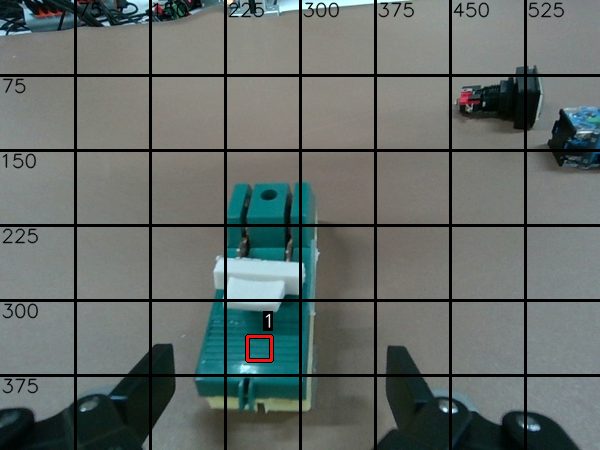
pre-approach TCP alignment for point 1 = 0.7 centimetres to the left; 1.6 centimetres up.
